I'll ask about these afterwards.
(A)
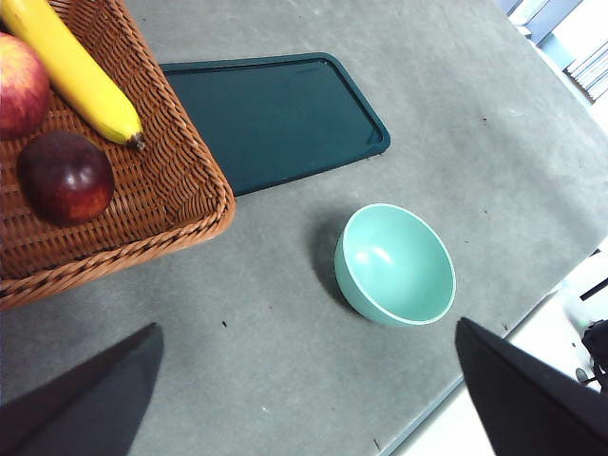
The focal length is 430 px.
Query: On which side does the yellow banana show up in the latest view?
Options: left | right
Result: left
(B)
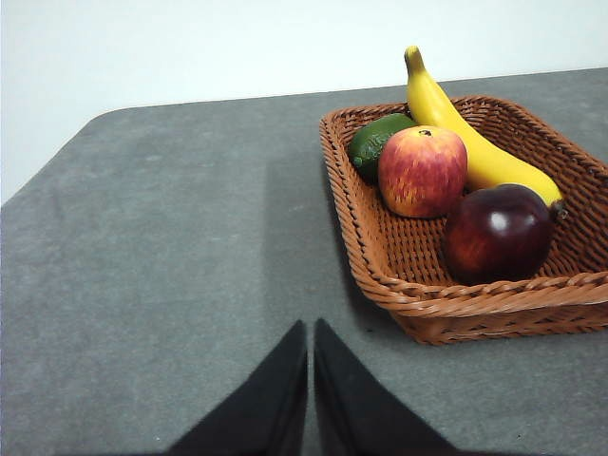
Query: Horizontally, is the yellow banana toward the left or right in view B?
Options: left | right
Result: right
